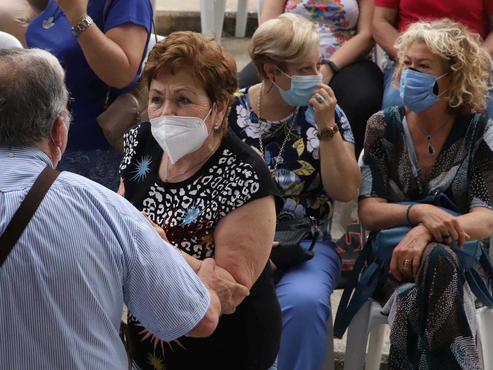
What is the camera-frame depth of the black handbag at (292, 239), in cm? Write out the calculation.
Opposite edges: (286, 220), (286, 270)
Real size across the line of sight ~ 18.8 cm
Size in pixels = 270 - 220 = 50 px
Focal length ~ 1300 px
Depth = focal length * real size / size in pixels = 1300 * 18.8 / 50 = 488.8 cm
